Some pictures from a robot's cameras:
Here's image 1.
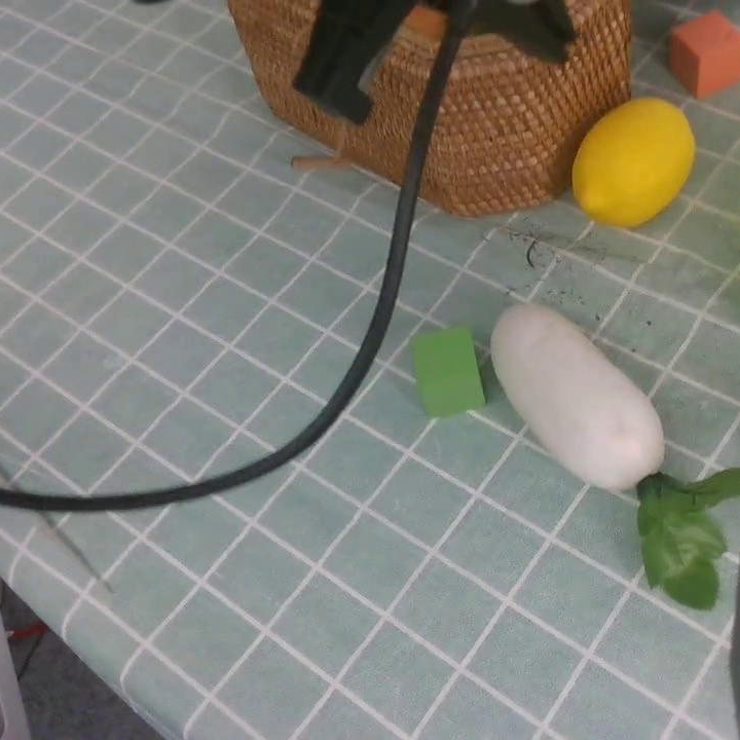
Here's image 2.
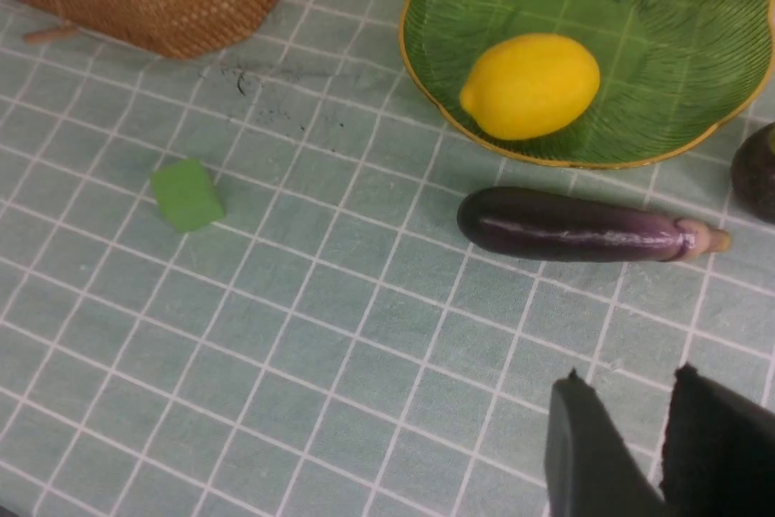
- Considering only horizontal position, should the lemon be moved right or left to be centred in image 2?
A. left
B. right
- A
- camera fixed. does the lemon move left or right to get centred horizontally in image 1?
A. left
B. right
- A
